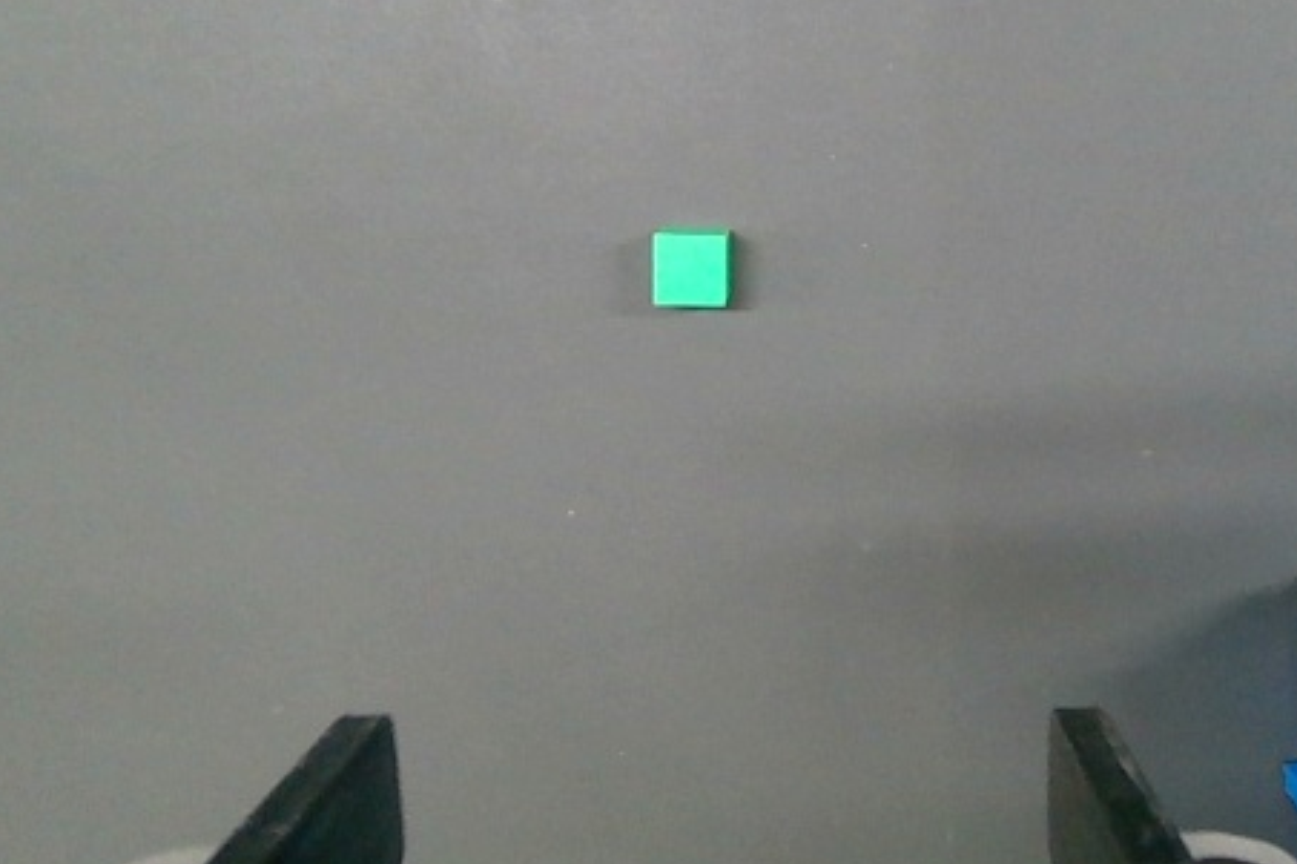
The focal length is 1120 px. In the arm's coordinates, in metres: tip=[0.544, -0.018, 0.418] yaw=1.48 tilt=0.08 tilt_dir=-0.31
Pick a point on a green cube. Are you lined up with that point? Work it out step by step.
Green cube: pixel (695, 268)
Where the gripper would land: (792, 350)
Offset right in the image ≈ -0.046 m
Offset up in the image ≈ 0.045 m
Image right, in the arm's axes = (cos(yaw), sin(yaw)) = (cos(1.48), sin(1.48)) = (0.091, 0.996)
Image up, in the arm's axes = (-sin(yaw), cos(yaw)) = (-0.996, 0.091)
Move = offset right · image right + offset up · image up = -0.046 · (0.091, 0.996) + 0.045 · (-0.996, 0.091) = (-0.049, -0.042) m
Goal = tip + move = (0.544, -0.018) + (-0.049, -0.042) = (0.495, -0.060) m
Distance to move = √((-0.049)² + (-0.042)²) = 0.065 m
Lined up (within 0.02 m)? 0.065 ≥ 0.02, so no
